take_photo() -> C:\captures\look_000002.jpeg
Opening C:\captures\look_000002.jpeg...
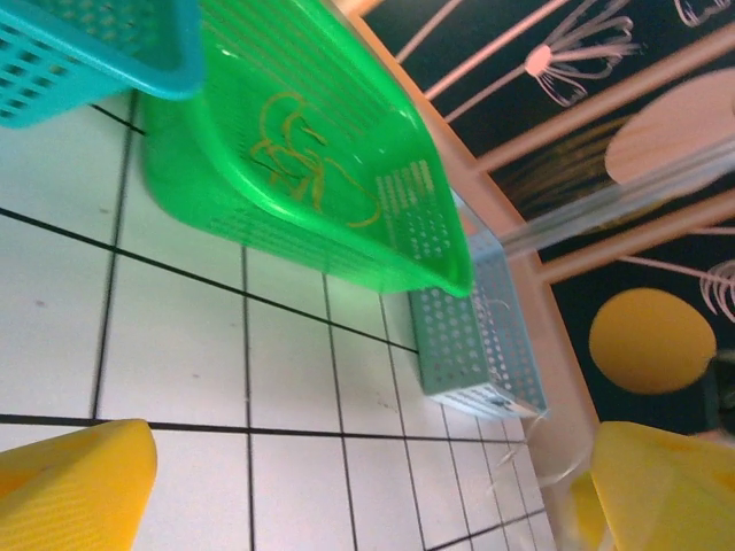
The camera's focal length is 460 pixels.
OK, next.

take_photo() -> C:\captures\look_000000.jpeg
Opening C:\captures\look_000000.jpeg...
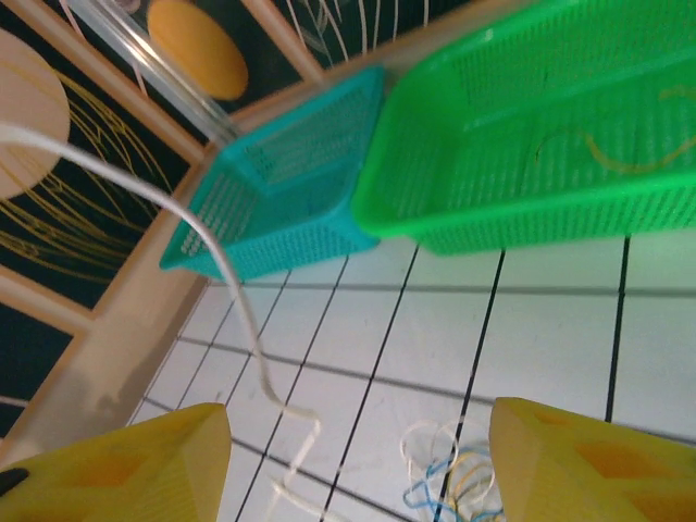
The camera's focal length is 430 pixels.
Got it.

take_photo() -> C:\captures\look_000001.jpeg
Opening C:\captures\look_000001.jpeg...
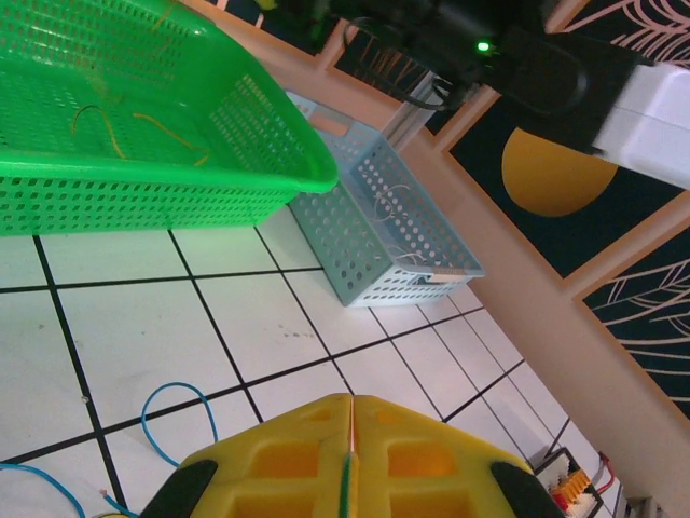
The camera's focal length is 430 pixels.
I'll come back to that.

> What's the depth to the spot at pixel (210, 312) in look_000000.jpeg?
66.8 cm
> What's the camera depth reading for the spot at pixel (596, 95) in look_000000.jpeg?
43.2 cm
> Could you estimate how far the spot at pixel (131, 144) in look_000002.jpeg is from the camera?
30.7 cm
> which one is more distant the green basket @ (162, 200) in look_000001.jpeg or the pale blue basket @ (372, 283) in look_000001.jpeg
the pale blue basket
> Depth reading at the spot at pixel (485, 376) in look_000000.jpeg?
34.6 cm
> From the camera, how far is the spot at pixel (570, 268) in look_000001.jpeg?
68.0 cm
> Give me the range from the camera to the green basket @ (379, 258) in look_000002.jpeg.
34.3 cm
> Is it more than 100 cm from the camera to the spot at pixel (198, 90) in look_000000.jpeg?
no
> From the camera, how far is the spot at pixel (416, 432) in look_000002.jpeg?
47.3 cm
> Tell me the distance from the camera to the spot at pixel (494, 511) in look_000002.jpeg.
55.2 cm
